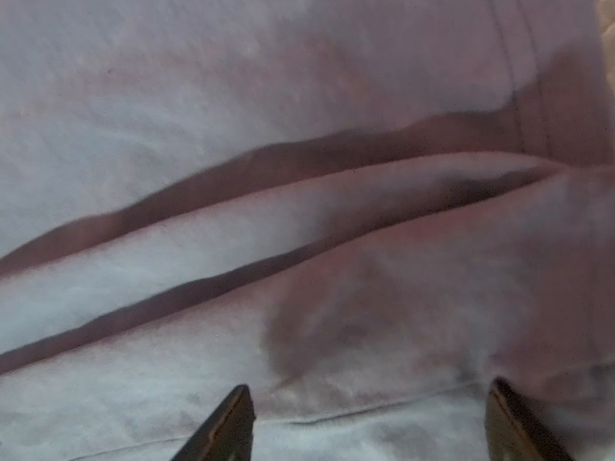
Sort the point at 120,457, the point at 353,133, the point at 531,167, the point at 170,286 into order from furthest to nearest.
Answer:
the point at 120,457 → the point at 170,286 → the point at 353,133 → the point at 531,167

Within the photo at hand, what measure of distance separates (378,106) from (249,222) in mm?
50

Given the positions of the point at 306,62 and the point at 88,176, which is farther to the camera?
the point at 88,176

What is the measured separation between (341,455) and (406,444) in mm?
22

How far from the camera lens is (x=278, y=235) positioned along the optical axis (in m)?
0.110

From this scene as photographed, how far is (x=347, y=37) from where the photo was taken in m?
0.096

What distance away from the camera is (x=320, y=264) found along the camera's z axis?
105 mm

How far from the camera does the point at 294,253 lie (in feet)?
0.365

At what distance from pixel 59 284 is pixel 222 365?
62mm

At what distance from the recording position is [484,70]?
0.090 metres

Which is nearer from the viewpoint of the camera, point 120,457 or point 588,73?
point 588,73

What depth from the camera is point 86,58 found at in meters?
0.120

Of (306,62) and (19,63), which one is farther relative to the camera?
(19,63)

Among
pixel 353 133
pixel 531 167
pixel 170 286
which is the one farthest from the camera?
pixel 170 286

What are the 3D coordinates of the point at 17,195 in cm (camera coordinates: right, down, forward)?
(-10.0, -1.2, 14.2)

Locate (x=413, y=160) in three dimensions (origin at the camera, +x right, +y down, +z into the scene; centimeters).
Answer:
(3.0, -1.8, 9.4)

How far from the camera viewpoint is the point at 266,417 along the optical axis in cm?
12.1

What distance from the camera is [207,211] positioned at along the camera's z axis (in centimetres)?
11.4

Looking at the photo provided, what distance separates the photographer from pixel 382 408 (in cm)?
10.8

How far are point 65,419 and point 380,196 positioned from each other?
0.463 feet

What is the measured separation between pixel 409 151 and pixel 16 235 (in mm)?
145

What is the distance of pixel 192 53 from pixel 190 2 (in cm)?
1.3

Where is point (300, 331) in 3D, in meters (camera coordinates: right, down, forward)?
(-0.001, 0.029, 0.111)
